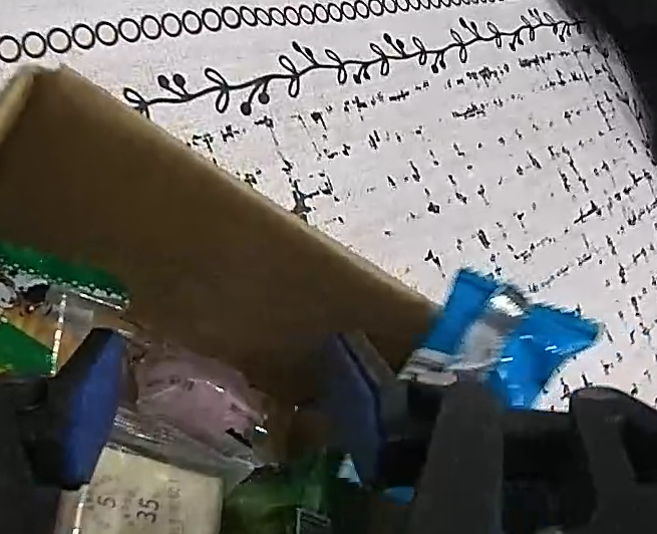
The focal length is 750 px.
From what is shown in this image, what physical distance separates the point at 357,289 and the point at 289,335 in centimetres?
3.3

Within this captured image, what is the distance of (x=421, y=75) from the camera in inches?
15.65

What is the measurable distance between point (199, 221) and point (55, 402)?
0.10 m

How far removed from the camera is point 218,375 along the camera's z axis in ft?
0.74

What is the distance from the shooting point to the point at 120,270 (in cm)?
21.8

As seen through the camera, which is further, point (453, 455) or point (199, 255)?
point (199, 255)

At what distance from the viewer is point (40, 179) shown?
0.19 metres

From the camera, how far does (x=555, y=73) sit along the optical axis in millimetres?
482

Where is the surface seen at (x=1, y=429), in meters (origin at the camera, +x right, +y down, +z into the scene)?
(-0.039, 0.021, 0.084)

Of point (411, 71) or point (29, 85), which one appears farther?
point (411, 71)

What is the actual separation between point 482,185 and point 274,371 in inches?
7.79

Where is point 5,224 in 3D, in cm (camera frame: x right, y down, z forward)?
(-9.6, -1.1, 20.9)

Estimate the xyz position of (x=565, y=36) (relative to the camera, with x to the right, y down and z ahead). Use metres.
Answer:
(0.177, -0.162, 0.510)

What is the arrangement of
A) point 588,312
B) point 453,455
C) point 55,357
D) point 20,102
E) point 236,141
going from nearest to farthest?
1. point 453,455
2. point 20,102
3. point 55,357
4. point 236,141
5. point 588,312

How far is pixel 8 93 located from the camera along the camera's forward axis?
157 mm

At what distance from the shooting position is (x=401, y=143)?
1.224 feet

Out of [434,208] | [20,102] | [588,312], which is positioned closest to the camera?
[20,102]

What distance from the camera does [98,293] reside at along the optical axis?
0.688ft

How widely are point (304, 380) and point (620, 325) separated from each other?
270mm

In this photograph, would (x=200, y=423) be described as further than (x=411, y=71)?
No

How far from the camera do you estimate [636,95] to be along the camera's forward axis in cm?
55.1

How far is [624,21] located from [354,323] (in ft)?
1.36

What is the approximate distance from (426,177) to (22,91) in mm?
246
